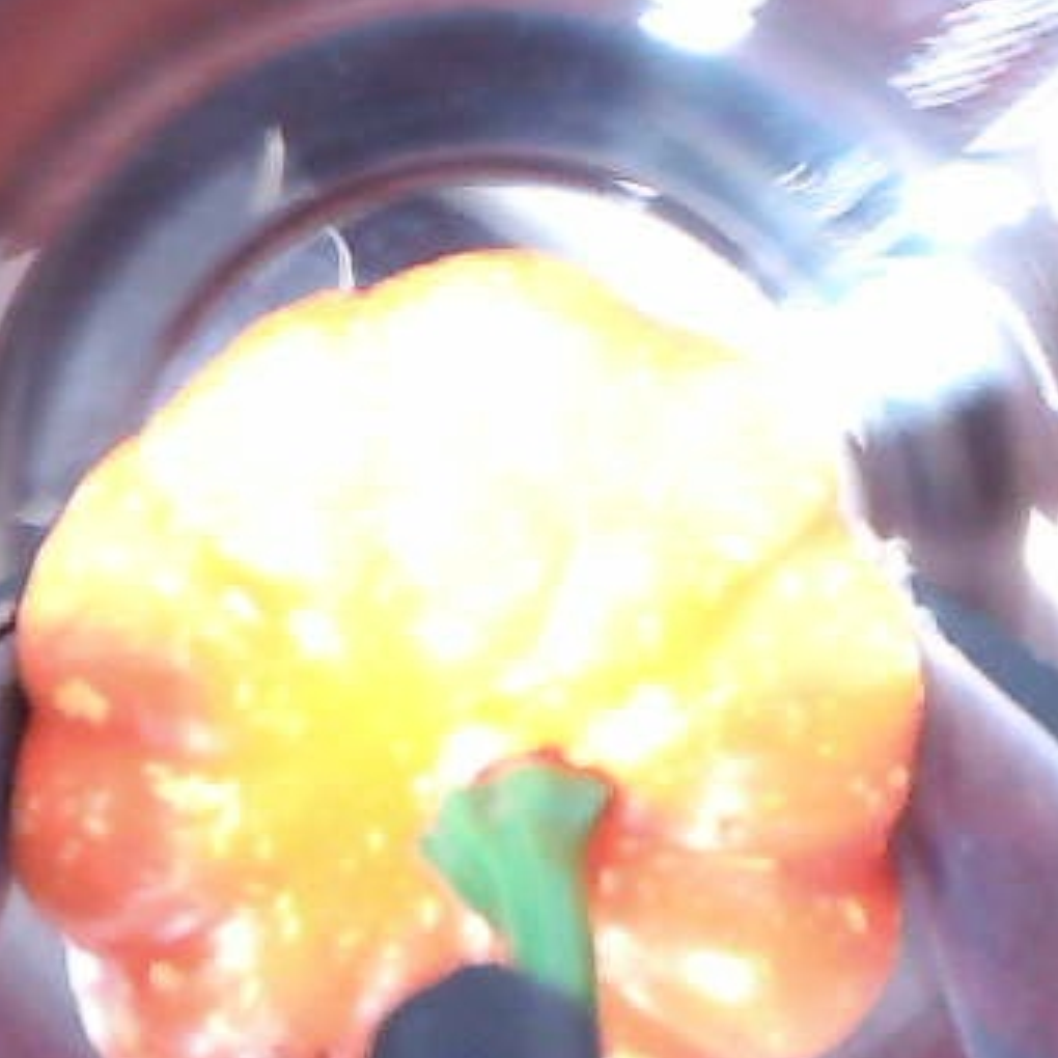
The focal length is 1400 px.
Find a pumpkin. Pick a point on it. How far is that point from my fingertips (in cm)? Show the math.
Where the fingertips would meet: pixel (462, 602), depth ≈ 13.4 cm
Pumpkin: pixel (468, 651), depth ≈ 9.8 cm
Forward = object depth - fingertip depth = 9.8 - 13.4 = -3.6 cm
Right of the fingertips ≈ 0.0 cm
Down from the fingertips ≈ -0.4 cm
Total distance = √(forward² + right² + down²) = √((-3.6)² + 0.0² + (-0.4)²) = 3.6 cm
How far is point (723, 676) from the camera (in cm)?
10.2
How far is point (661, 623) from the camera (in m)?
0.101
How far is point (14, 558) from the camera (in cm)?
22.1
